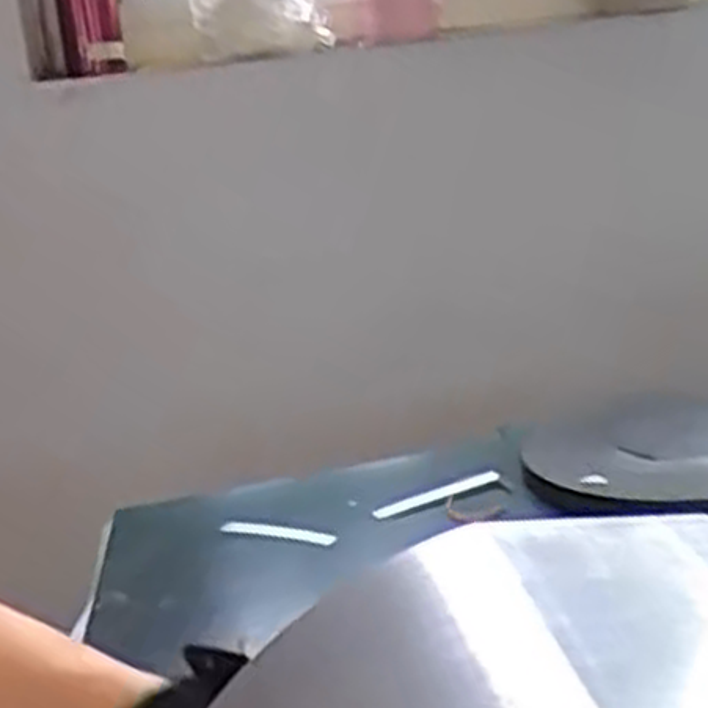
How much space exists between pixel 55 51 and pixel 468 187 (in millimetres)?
417

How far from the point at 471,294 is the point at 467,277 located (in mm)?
19

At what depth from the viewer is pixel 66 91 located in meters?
1.109

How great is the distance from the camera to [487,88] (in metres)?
1.145

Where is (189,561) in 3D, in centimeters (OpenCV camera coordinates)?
(-9.6, 12.1, 71.5)

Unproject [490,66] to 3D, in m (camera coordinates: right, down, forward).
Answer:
(0.138, -0.291, 1.166)

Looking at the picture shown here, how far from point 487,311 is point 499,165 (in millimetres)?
167

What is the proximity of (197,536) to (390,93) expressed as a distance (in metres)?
0.546

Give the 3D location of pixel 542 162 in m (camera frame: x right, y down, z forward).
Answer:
(0.194, -0.197, 1.190)

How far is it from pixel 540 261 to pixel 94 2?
49.0cm

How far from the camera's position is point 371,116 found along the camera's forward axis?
111.9 cm

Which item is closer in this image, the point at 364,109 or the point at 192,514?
the point at 192,514

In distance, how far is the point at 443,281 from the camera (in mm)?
1215

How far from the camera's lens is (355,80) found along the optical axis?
3.637 feet

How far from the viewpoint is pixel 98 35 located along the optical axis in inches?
41.84

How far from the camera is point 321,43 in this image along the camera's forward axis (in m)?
1.098

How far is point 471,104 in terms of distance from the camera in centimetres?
113.2

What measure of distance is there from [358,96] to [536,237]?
0.231 meters

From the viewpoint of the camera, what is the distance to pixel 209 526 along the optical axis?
70.6 centimetres
